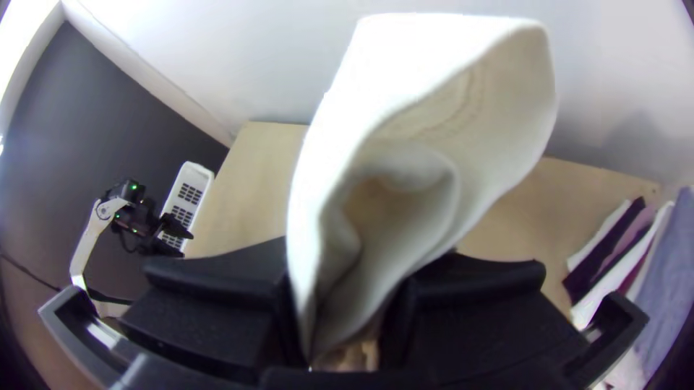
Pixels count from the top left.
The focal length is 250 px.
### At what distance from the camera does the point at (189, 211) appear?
41.6 inches

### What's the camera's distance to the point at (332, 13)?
13.0 inches

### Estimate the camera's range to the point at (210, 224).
27.9 inches

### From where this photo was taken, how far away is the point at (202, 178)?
43.1 inches

